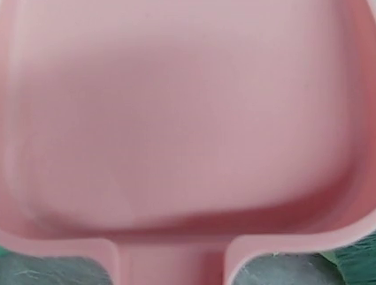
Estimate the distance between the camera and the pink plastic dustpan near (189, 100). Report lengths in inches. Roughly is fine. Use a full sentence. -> The distance between the lens and the pink plastic dustpan near (189, 100) is 5 inches.
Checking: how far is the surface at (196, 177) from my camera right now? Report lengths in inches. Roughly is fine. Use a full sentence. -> The surface at (196, 177) lies at roughly 5 inches from the camera.
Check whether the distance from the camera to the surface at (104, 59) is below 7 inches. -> yes
